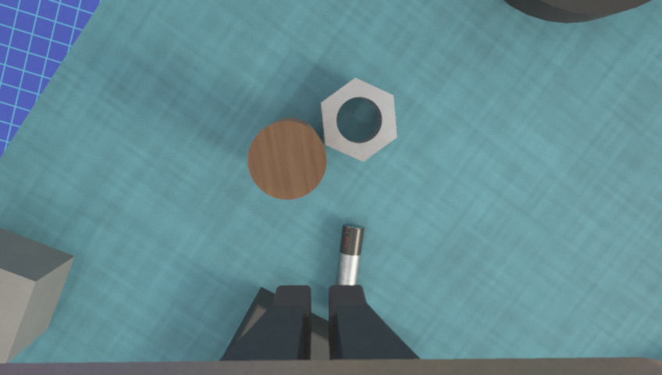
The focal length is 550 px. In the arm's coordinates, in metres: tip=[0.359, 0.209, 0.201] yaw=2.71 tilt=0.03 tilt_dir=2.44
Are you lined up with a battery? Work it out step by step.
Battery: at (350, 255)
Spot straight below the gripper: (312, 235)
Gap right in the image ≈ 0.017 m
Gap up in the image ≈ -0.008 m
Image right, in the arm's axes = (cos(yaw), sin(yaw)) = (cos(2.71), sin(2.71)) = (-0.908, 0.418)
Image up, in the arm's axes = (-sin(yaw), cos(yaw)) = (-0.418, -0.908)
Move = gap right × image right + gap up × image up = 0.017 × (-0.908, 0.418) + (-0.008) × (-0.418, -0.908) = (-0.012, 0.014) m
Target = tip + move = (0.359, 0.209) + (-0.012, 0.014) = (0.347, 0.223) m
Length of the move = √((-0.012)² + 0.014²) = 0.018 m
Lined up (within 0.02 m)? 0.018 < 0.02, so yes
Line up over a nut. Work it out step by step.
Nut: at (382, 126)
Spot straight below the gripper: (312, 235)
Gap right in the image ≈ 0.031 m
Gap up in the image ≈ 0.053 m
Image right, in the arm's axes = (cos(yaw), sin(yaw)) = (cos(2.71), sin(2.71)) = (-0.908, 0.418)
Image up, in the arm's axes = (-sin(yaw), cos(yaw)) = (-0.418, -0.908)
Move = gap right × image right + gap up × image up = 0.031 × (-0.908, 0.418) + 0.053 × (-0.418, -0.908) = (-0.050, -0.035) m
Target = tip + move = (0.359, 0.209) + (-0.050, -0.035) = (0.309, 0.174) m
Length of the move = √((-0.050)² + (-0.035)²) = 0.061 m
Lined up already (within 0.02 m)? 0.061 ≥ 0.02, so no
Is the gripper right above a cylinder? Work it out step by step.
Cylinder: at (287, 159)
Spot straight below the gripper: (312, 235)
Gap right in the image ≈ -0.010 m
Gap up in the image ≈ 0.043 m
Image right, in the arm's axes = (cos(yaw), sin(yaw)) = (cos(2.71), sin(2.71)) = (-0.908, 0.418)
Image up, in the arm's axes = (-sin(yaw), cos(yaw)) = (-0.418, -0.908)
Move = gap right × image right + gap up × image up = -0.010 × (-0.908, 0.418) + 0.043 × (-0.418, -0.908) = (-0.009, -0.043) m
Target = tip + move = (0.359, 0.209) + (-0.009, -0.043) = (0.350, 0.166) m
Length of the move = √((-0.009)² + (-0.043)²) = 0.044 m
Lined up (within 0.02 m)? 0.044 ≥ 0.02, so no
